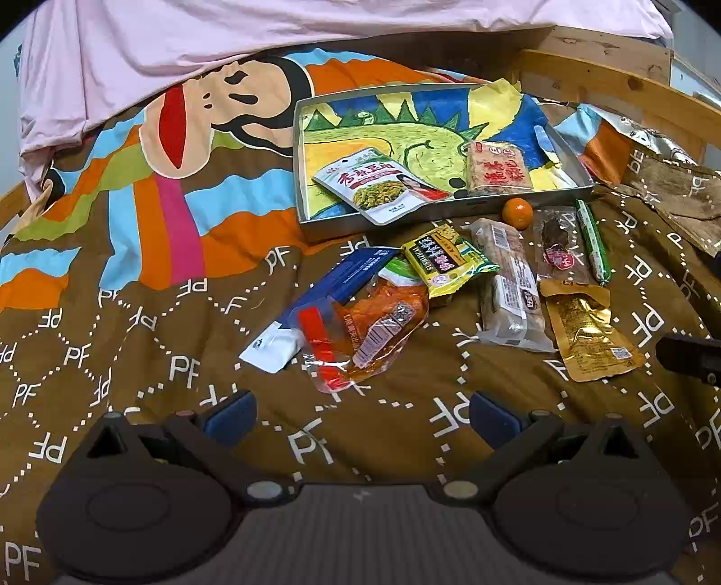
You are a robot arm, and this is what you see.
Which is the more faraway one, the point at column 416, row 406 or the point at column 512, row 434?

point at column 416, row 406

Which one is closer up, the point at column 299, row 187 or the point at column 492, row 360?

point at column 492, row 360

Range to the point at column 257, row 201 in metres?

0.370

